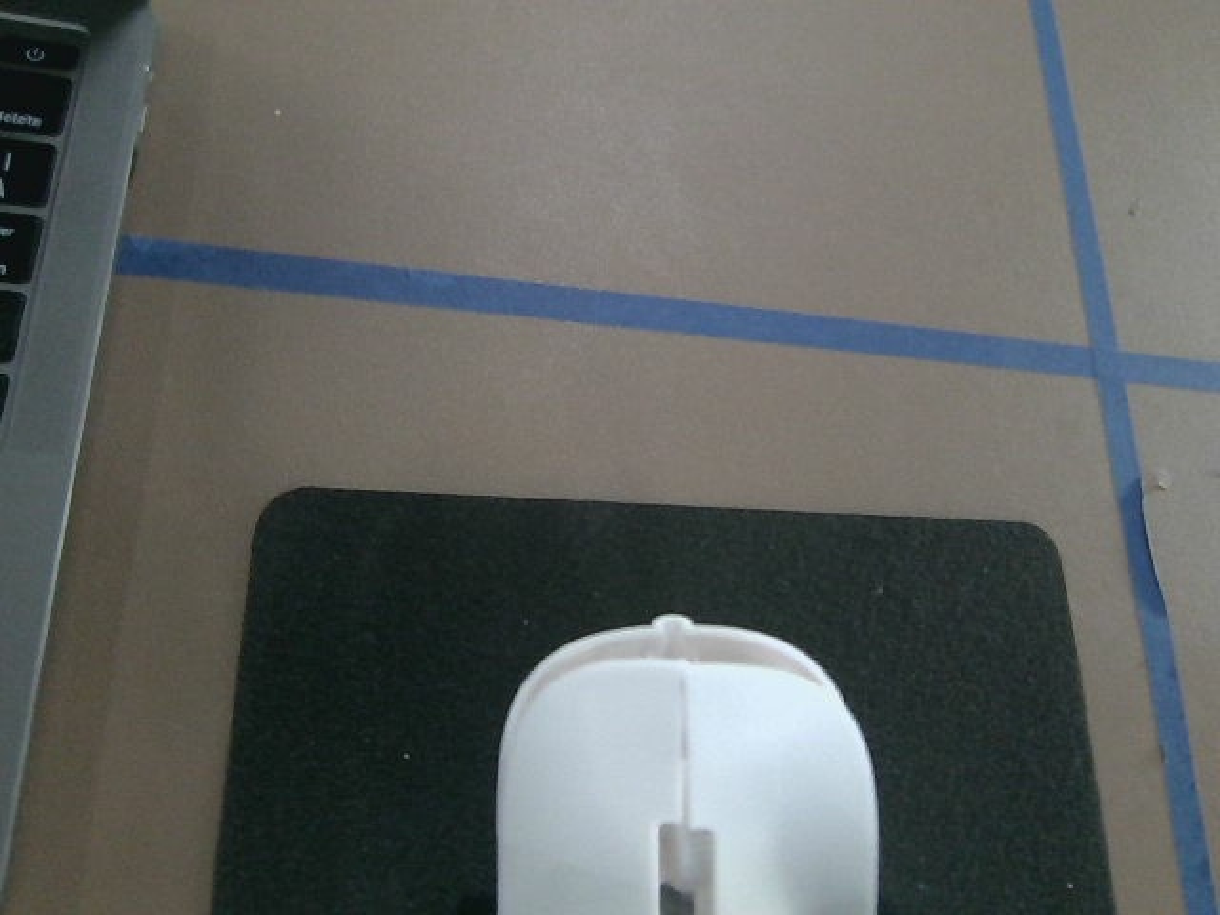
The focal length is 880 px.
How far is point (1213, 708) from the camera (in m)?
0.25
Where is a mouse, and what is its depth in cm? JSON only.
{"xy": [689, 763], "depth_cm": 12.2}
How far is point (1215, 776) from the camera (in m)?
0.24
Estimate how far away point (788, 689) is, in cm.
13.6
